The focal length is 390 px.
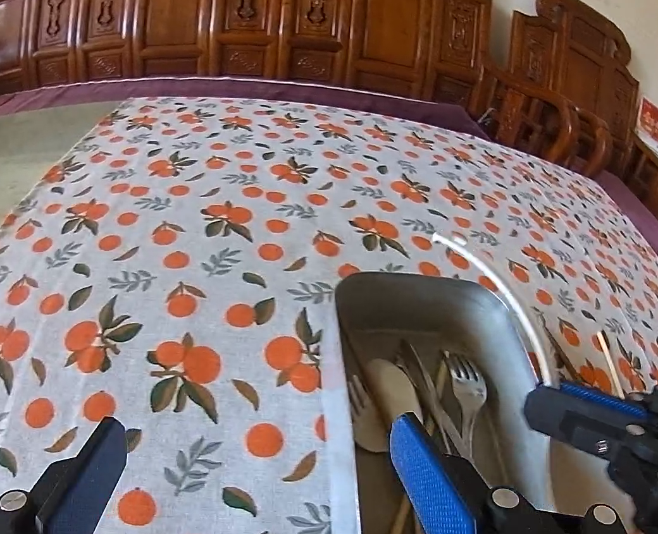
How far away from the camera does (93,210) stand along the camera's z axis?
1.070 ft

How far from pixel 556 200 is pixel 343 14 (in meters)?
0.924

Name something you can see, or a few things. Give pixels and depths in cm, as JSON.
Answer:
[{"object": "orange-print cloth", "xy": [197, 240], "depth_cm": 31.5}]

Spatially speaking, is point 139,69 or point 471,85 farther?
point 471,85

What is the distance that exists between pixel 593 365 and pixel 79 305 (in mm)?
442

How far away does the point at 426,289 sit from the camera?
251mm

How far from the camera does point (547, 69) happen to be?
1.174 meters

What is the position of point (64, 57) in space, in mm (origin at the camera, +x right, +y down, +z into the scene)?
(-885, -803, 1012)

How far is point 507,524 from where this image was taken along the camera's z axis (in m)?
0.063

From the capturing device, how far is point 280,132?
0.518m

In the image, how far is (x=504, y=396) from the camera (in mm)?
229

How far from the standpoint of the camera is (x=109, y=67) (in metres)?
1.065

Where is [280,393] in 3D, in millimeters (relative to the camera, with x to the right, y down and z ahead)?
(-28, 76, 224)

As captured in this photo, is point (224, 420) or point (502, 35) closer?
point (224, 420)

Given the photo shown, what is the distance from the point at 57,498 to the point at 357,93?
122.8 cm

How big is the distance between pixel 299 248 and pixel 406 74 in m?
1.105

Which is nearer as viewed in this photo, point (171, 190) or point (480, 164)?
point (171, 190)

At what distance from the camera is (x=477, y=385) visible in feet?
0.757
